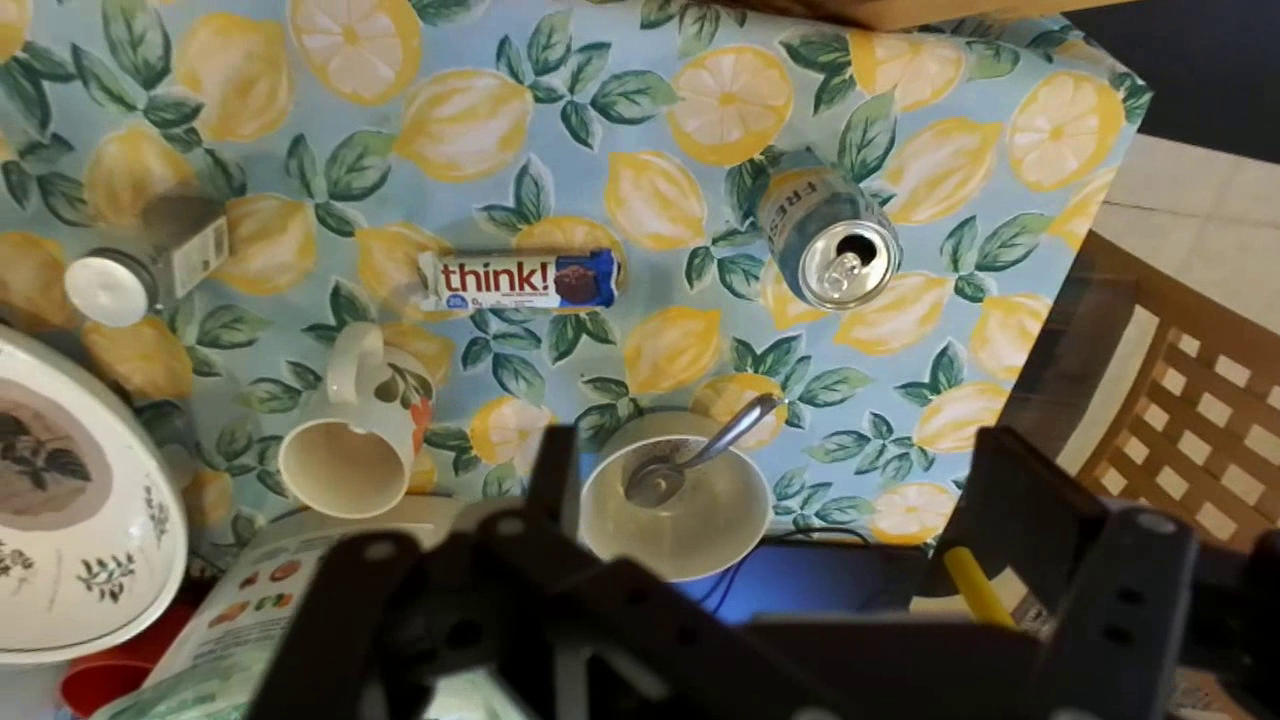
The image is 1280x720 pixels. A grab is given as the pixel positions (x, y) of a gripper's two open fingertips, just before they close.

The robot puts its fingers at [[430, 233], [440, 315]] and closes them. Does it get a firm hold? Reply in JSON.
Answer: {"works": false, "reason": "off_balance"}

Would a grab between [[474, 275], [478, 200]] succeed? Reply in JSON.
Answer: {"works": false, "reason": "finger_hits_object"}

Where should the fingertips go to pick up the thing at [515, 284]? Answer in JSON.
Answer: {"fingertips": [[516, 238], [522, 311]]}

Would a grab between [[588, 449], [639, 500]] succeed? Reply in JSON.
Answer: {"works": false, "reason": "off_balance"}

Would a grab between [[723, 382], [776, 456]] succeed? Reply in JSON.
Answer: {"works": false, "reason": "off_balance"}

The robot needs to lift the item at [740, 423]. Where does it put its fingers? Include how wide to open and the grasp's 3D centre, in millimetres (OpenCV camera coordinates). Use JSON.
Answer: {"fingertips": [[666, 398], [714, 465]], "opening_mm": 72, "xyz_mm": [36, 53, 544]}

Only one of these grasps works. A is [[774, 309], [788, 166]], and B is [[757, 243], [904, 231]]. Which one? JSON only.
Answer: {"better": "B", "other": "slips"}

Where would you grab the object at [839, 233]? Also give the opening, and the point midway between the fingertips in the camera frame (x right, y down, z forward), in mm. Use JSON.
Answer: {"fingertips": [[767, 290], [894, 194]], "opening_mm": 87, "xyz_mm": [106, -67, 417]}

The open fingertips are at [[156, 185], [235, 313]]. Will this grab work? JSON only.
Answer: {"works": false, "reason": "misses"}

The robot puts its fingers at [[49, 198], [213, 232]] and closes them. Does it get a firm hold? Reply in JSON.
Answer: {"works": false, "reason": "slips"}

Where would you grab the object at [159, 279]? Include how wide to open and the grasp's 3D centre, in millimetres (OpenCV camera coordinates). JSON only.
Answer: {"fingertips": [[130, 209], [142, 327]], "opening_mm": 76, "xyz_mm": [-293, -52, 425]}

